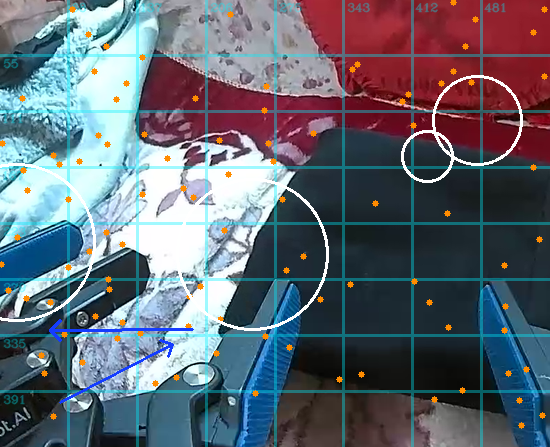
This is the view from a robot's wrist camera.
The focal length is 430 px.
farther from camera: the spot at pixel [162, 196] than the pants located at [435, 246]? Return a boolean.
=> True
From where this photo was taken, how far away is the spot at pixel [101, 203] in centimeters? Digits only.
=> 51.3
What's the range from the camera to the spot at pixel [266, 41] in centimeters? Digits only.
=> 63.7
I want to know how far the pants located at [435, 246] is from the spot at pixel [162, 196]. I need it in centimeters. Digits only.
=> 31.3
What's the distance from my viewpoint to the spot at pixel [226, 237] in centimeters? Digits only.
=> 35.4
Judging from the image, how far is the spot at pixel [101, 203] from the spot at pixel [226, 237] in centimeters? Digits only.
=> 24.5
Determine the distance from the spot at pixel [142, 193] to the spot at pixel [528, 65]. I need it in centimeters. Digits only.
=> 42.0
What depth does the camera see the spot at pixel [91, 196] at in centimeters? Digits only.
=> 50.8
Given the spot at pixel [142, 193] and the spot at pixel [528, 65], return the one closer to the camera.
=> spot at pixel [528, 65]
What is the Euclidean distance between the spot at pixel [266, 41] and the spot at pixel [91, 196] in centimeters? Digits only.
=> 35.5
